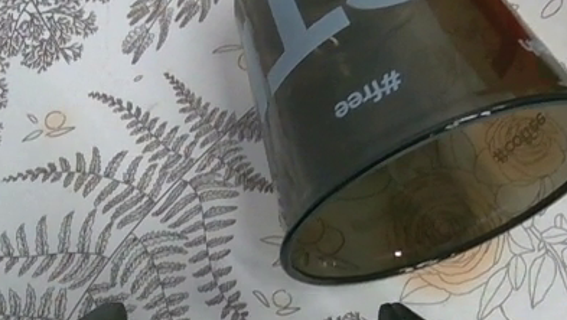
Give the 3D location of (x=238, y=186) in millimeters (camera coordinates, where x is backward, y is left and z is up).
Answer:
(-212, 15, -10)

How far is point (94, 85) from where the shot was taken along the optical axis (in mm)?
229

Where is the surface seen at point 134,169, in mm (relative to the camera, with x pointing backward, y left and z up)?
(-216, 52, -4)

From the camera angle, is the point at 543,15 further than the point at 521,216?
Yes

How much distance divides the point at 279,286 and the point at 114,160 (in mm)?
73

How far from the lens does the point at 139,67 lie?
9.09 inches

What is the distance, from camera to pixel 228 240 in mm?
205

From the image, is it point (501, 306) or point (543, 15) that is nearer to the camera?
point (501, 306)

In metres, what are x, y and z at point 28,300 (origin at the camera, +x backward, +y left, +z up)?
(-0.201, 0.086, -0.047)

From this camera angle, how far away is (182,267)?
7.97 inches

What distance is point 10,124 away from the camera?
0.739 ft

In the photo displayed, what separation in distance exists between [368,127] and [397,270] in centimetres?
8.0

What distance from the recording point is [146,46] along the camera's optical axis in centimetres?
23.4

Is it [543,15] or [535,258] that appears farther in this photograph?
[543,15]

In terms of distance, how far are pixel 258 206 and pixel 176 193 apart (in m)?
0.029

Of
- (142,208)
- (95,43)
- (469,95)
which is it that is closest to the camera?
(469,95)

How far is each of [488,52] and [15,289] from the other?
164 mm

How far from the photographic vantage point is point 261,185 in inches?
8.34

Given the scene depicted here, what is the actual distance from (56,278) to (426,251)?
4.81 inches

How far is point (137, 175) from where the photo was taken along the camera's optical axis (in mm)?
215

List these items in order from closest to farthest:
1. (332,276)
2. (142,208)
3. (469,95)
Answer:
(469,95) → (332,276) → (142,208)

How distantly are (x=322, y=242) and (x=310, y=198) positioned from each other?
0.197ft

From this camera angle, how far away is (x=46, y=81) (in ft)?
0.758
